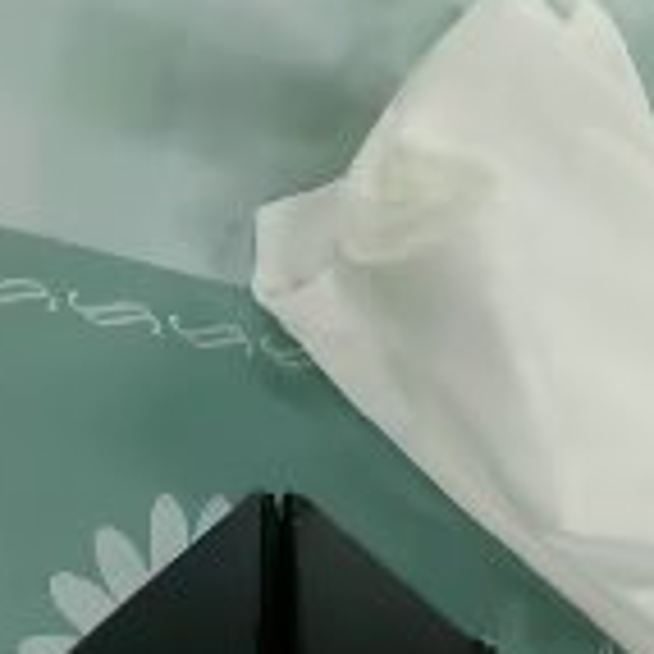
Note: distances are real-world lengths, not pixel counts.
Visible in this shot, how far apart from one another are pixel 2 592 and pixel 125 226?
11.9cm

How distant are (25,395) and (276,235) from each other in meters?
0.103

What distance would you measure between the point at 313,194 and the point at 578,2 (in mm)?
142

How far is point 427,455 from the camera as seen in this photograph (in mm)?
390

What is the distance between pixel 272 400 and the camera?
0.374m

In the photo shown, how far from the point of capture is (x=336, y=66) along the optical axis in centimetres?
39.7

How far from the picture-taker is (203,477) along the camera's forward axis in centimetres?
35.8

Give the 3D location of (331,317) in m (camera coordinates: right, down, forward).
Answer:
(0.002, -0.003, 0.381)

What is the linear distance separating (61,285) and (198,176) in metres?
0.061

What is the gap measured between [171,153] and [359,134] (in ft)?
0.242

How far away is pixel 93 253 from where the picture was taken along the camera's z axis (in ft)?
1.132

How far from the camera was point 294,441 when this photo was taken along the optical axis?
1.236 feet

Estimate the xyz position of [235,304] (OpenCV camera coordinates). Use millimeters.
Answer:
(-31, -8, 369)

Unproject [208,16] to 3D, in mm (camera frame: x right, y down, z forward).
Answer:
(-40, -105, 373)

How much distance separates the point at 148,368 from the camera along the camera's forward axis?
351 mm

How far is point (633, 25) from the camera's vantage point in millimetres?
472

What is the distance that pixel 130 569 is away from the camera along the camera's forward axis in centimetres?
34.3

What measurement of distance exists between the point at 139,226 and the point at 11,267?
0.145 feet
